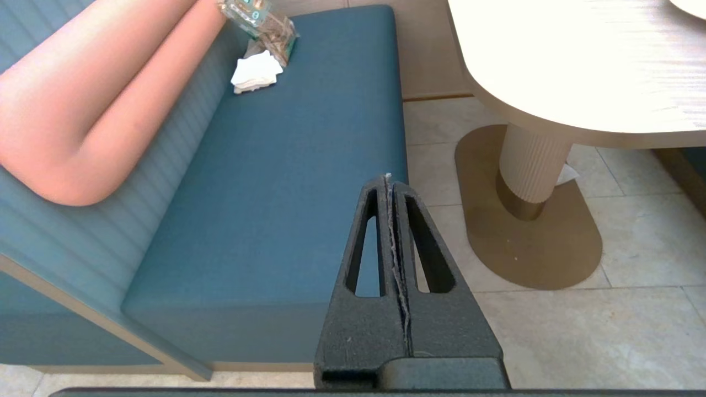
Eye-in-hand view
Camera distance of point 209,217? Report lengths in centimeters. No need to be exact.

69 cm or so.

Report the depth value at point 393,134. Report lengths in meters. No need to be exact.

About 0.79 m from the camera.

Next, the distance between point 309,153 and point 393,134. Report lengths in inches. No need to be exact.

My estimate is 7 in.

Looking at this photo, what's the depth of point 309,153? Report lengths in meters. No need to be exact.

Around 0.78 m.

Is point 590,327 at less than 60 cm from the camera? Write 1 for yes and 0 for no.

0

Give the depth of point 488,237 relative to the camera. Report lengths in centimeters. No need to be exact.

111 cm from the camera.

